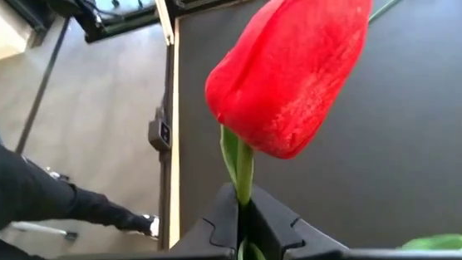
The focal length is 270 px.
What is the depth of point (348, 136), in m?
0.463
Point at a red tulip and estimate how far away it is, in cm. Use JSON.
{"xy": [291, 67], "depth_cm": 7.6}
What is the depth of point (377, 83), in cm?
50.2
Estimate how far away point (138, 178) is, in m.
1.612
